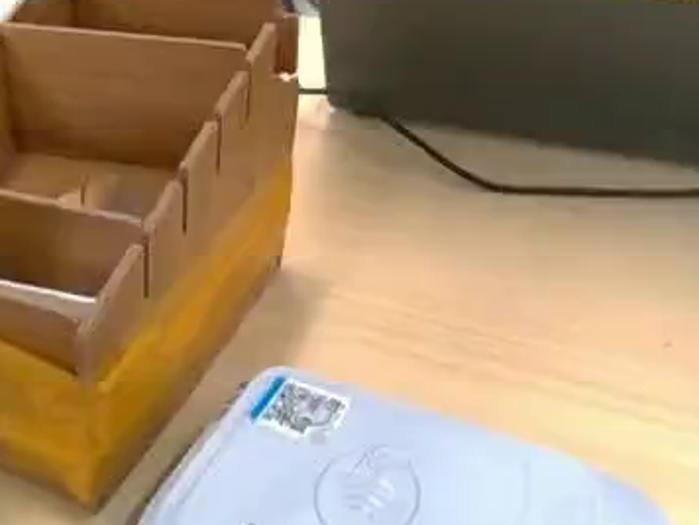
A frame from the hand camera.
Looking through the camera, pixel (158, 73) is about 0.291 metres away.
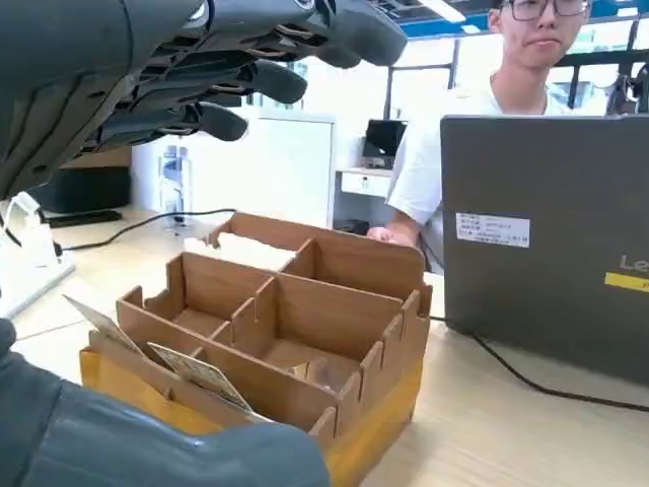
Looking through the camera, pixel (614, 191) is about 0.339 metres away.
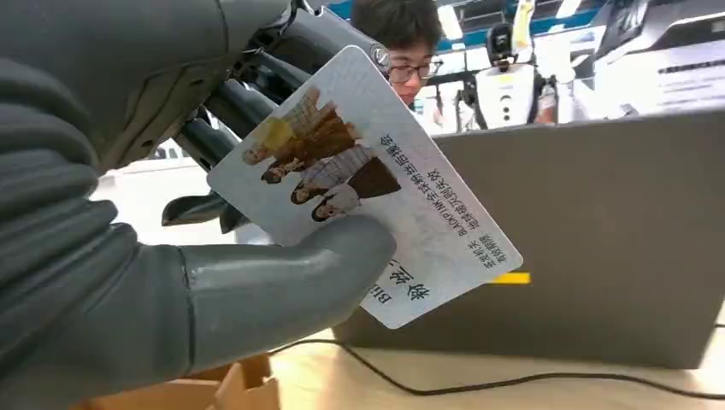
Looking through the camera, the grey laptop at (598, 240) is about 0.280 metres away.
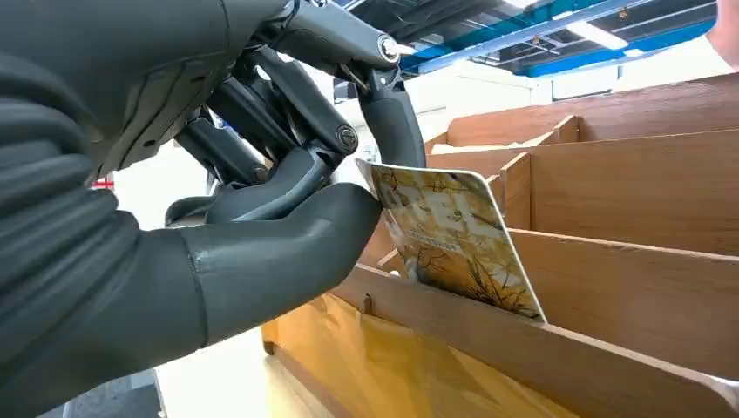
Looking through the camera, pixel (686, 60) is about 0.647 metres away.
